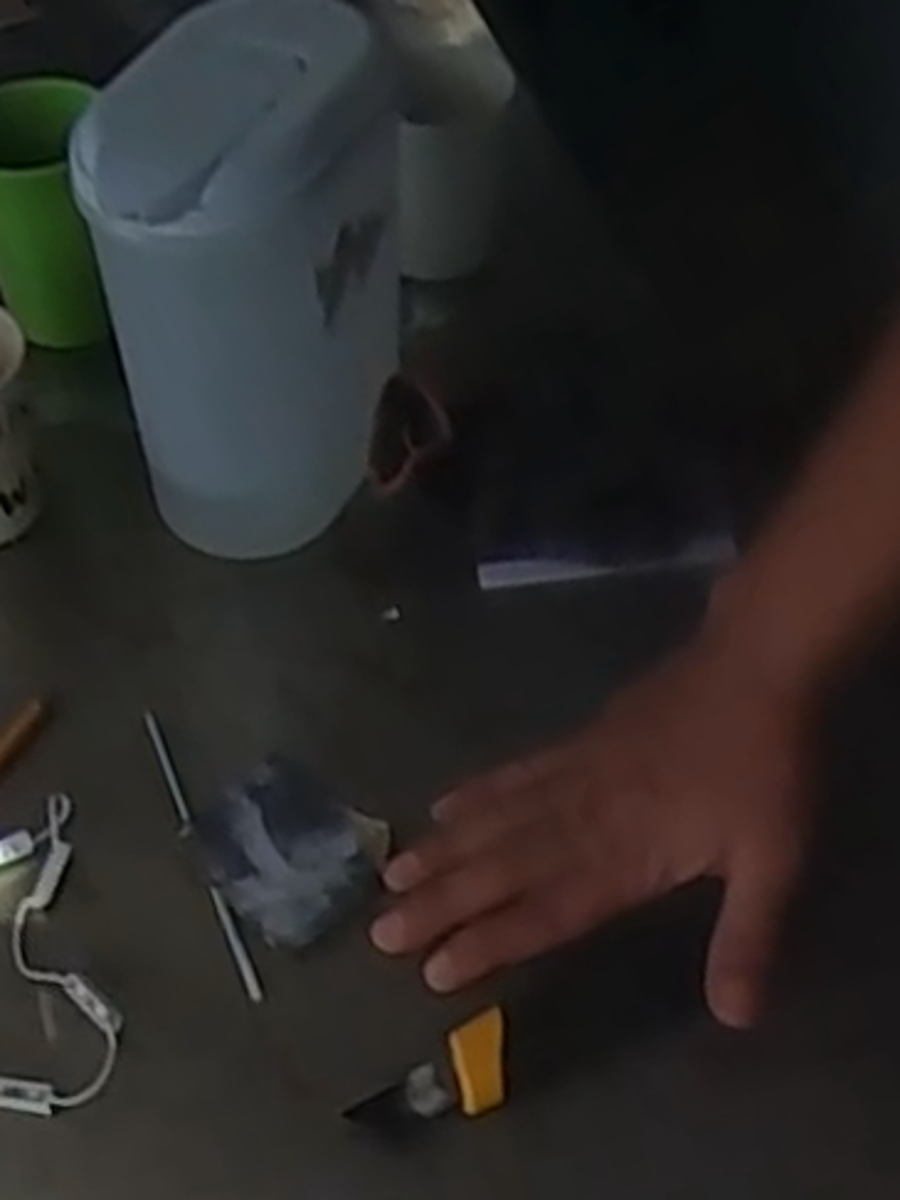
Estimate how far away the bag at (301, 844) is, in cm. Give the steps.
Opposite edges: (238, 782), (350, 916)
Actual size ≈ 6.5 cm
Apparent size = √((350 − 238)² + (916 − 782)²) = 175 px
Focal length ≈ 1570 px
Depth = focal length × actual size / apparent size = 1570 × 6.5 / 175 = 58.3 cm
